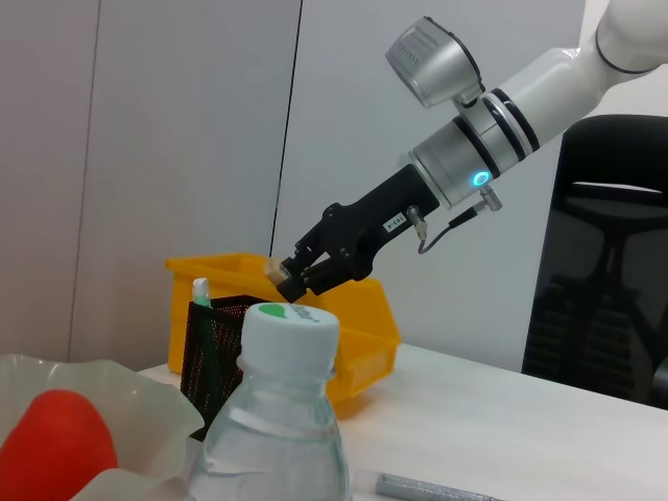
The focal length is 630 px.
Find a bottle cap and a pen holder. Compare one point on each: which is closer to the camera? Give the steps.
Bottle cap: pixel (288, 339), depth ~ 19.7 cm
Pen holder: pixel (212, 375), depth ~ 50.0 cm
Depths: 19.7 < 50.0
Answer: bottle cap
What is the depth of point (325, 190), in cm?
95.8
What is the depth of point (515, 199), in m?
0.872
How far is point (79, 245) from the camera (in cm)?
62.4
